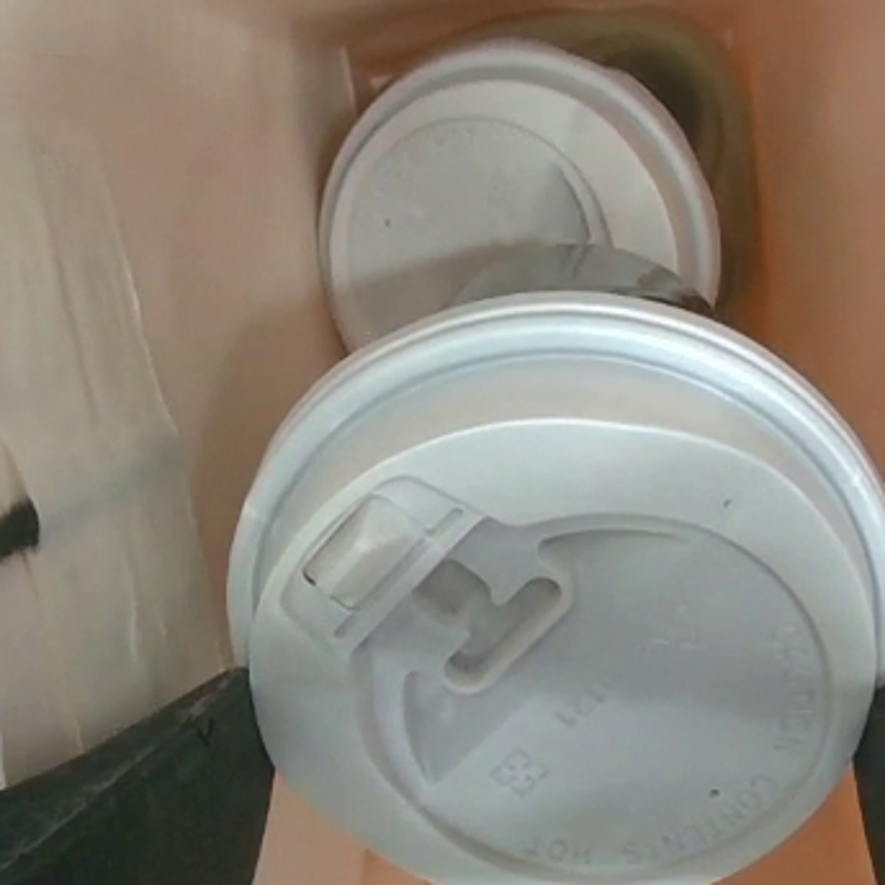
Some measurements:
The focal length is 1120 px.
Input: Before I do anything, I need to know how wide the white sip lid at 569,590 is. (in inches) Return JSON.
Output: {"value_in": 3.2}
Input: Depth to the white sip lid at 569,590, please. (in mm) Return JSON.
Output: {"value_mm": 131}
